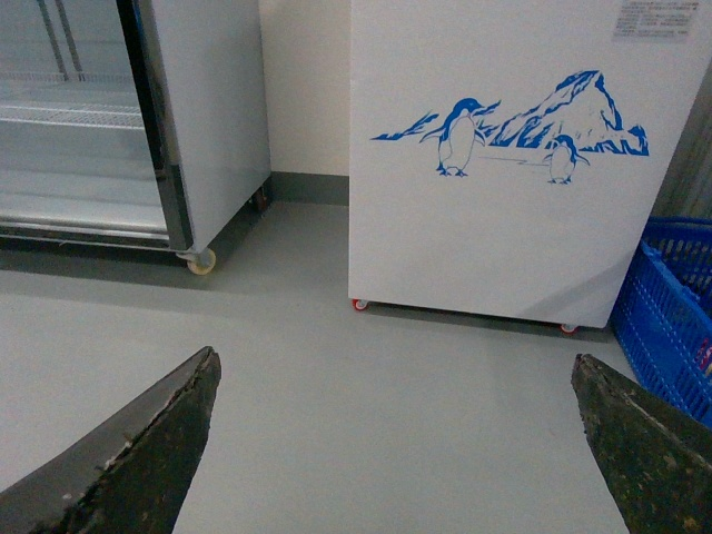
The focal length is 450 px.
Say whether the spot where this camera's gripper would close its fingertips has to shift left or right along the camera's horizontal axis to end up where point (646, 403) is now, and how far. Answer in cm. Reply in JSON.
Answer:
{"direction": "right", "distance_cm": 4.4}

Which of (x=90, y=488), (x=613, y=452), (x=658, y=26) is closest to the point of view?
(x=90, y=488)

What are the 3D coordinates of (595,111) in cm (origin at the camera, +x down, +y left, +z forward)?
(-23.8, -35.3, 64.8)

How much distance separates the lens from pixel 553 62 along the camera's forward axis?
63.6cm

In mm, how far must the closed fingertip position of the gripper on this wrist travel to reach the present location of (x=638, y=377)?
823

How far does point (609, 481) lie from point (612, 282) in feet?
2.646

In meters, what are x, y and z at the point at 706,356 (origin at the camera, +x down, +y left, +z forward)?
(0.117, -0.495, 0.619)

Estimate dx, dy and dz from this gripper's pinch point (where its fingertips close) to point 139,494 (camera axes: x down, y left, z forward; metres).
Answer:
(0.014, 0.043, -0.031)

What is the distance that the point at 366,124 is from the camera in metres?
0.733

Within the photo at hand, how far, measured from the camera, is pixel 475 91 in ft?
2.199

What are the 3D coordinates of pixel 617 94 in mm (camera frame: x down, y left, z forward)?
(-257, -376, 631)

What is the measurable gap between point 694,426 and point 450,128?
686 millimetres

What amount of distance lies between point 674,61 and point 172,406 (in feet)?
2.509

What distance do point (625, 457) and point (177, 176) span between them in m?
0.857

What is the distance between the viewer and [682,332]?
0.670 m

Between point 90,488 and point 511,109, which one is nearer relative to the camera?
point 90,488

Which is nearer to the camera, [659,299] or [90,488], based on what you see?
[90,488]

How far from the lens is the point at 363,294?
898 mm

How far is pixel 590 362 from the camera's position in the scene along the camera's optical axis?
0.094 metres

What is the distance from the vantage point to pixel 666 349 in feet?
2.290

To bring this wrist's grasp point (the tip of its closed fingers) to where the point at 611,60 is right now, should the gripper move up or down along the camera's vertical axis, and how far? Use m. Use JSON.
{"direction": "up", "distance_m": 0.319}

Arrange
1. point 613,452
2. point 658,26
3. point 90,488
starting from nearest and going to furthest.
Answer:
point 90,488
point 613,452
point 658,26

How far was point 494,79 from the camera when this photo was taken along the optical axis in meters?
0.663

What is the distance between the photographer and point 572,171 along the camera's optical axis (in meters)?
0.698

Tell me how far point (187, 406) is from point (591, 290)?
0.850 m

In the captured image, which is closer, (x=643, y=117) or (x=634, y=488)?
(x=634, y=488)
